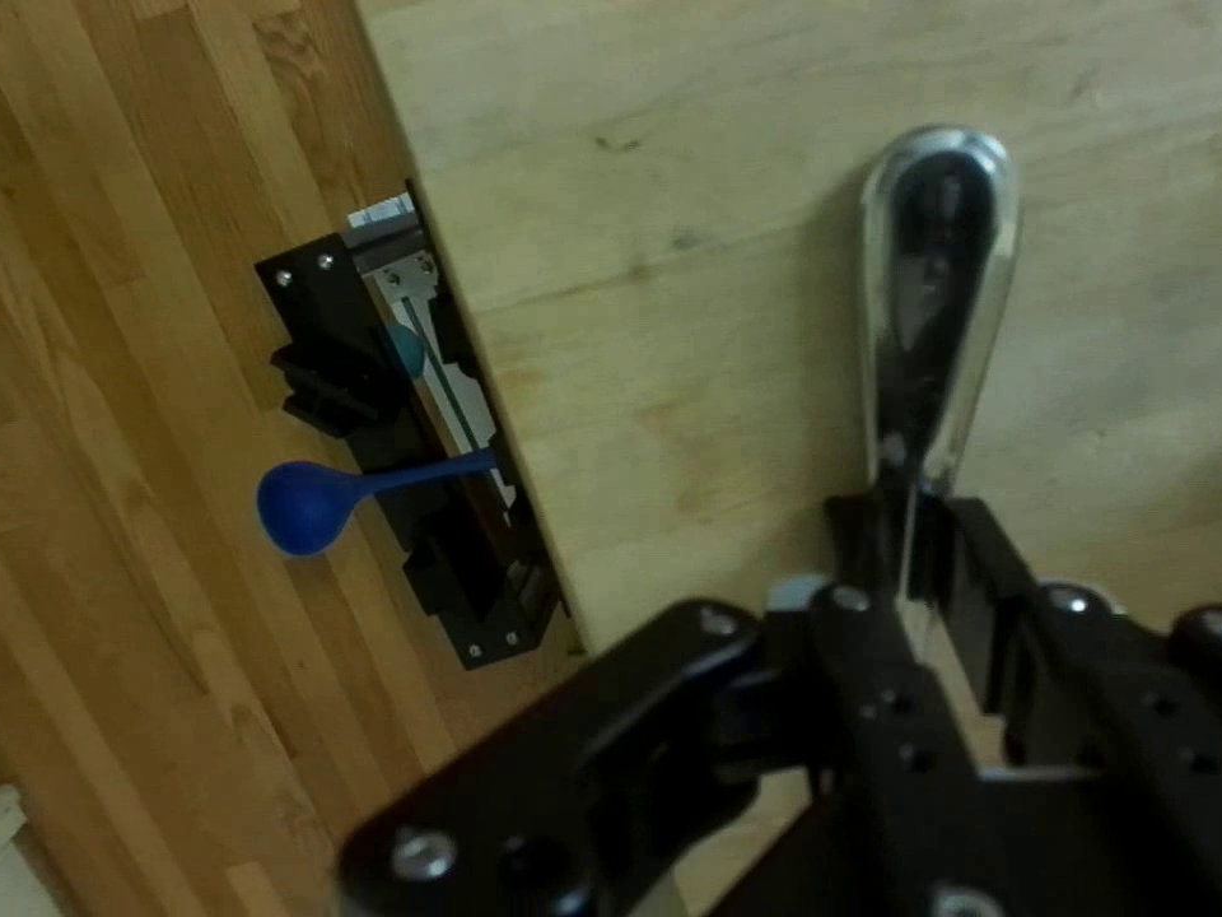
1. What is the longest dimension of the shiny metal utensil?
(1) 33mm
(2) 59mm
(3) 106mm
(2)
2. How much jaw opening does the shiny metal utensil require?
(1) 51mm
(2) 82mm
(3) 32mm
(4) 20mm
(4)
